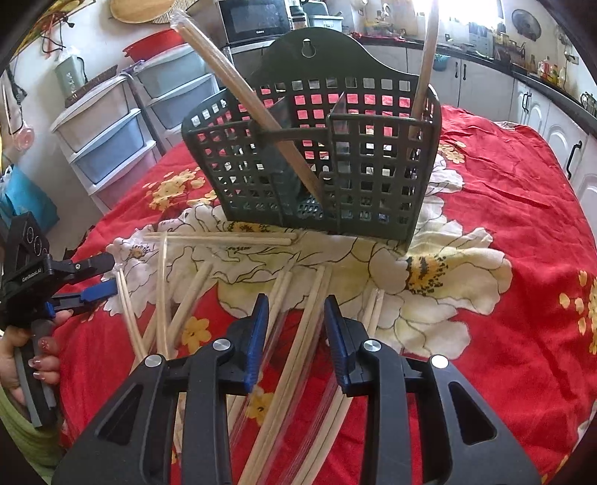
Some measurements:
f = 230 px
Distance of the point at (383,267) from the lens? -> Depth: 0.153 metres.
Distance of the point at (378,350) from the lens? -> Depth: 0.072 metres.
Distance of the point at (309,264) from the lens? -> Depth: 0.172 metres.
Distance of the point at (309,120) from the lens? -> Depth: 0.184 metres.
Distance of the point at (246,366) from the lens? -> Depth: 0.070 metres.
